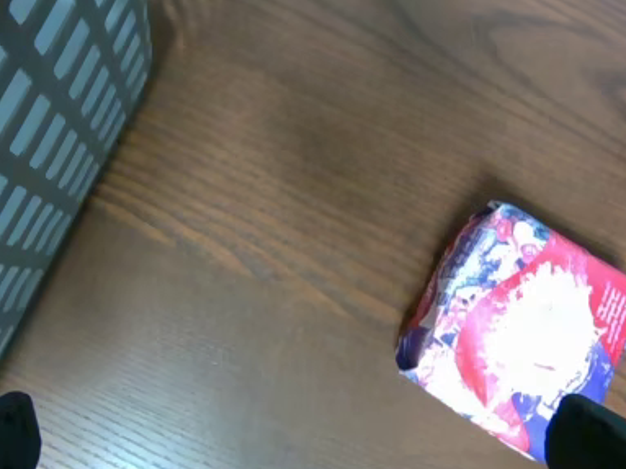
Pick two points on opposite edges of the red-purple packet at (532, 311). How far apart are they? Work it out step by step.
Real size ≈ 13.0 cm
Edge pixels: (468, 417), (573, 244)
Size in the image = √((573 - 468)² + (417 - 244)²) = 202 px
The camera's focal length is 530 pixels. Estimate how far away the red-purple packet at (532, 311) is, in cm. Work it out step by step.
Depth = focal length · real size / size in the image = 530 · 13.0 / 202 = 34.1 cm
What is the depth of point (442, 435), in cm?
37.1
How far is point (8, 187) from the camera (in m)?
0.223
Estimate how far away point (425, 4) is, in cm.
42.4
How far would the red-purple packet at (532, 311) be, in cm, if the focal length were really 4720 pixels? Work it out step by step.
Depth = focal length · real size / size in the image = 4720 · 13.0 / 202 = 303.8 cm
